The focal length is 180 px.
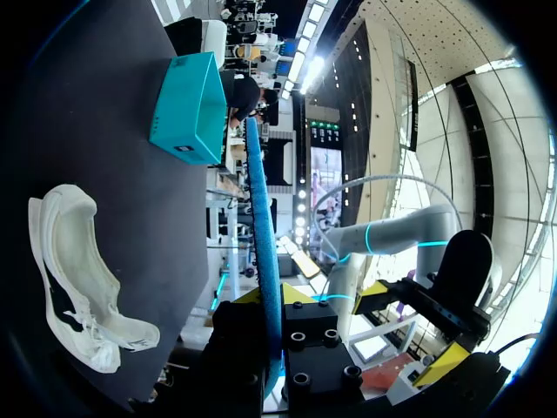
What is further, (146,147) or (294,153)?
(294,153)

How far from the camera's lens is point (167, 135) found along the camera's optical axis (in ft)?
1.225

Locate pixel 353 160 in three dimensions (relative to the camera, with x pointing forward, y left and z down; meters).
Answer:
(6.117, -2.811, -1.928)

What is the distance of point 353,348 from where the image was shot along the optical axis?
2.305 m

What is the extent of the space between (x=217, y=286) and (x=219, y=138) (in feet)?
14.540

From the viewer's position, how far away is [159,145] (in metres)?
0.418

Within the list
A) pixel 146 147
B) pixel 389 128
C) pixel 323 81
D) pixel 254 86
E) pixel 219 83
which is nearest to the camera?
pixel 146 147

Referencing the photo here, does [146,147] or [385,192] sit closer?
[146,147]

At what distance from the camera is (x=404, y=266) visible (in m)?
4.030

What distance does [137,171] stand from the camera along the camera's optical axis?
0.343m

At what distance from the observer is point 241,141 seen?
2157 millimetres

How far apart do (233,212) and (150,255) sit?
1951 millimetres

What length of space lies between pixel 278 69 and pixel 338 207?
5.642 m

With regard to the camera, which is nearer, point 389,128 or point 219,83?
point 219,83

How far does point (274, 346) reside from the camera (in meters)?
0.068

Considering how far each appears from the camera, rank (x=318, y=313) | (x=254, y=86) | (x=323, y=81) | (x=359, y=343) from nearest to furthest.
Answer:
(x=318, y=313) < (x=254, y=86) < (x=359, y=343) < (x=323, y=81)

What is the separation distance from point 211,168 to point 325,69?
673.8cm

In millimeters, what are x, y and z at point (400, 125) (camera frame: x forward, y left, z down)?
(4438, -3990, -2820)

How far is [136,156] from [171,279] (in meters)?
0.413

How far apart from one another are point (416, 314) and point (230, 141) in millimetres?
3480

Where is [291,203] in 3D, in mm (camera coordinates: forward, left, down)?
(6805, -533, -377)

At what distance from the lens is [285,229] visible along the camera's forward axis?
684.1cm

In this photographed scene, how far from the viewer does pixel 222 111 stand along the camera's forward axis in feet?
2.371
